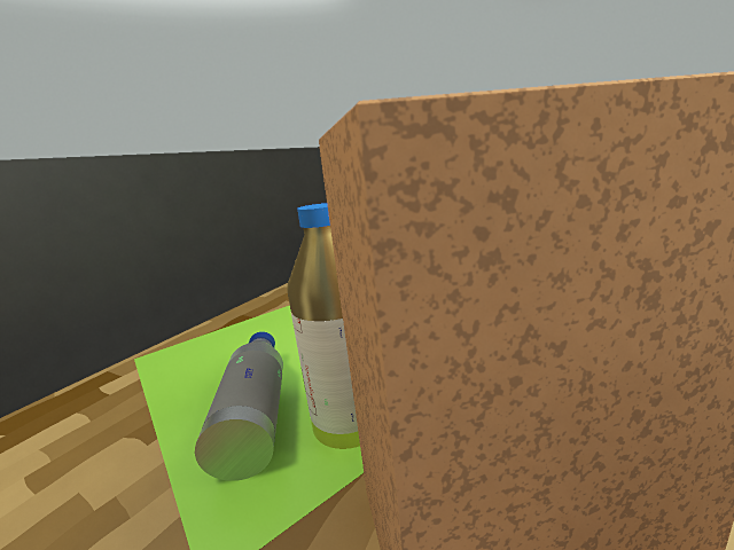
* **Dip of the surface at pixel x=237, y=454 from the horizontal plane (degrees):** 90
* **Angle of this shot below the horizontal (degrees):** 18
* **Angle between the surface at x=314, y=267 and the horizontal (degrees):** 63
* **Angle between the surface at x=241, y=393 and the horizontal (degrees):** 10
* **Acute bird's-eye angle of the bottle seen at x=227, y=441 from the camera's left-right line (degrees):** 81
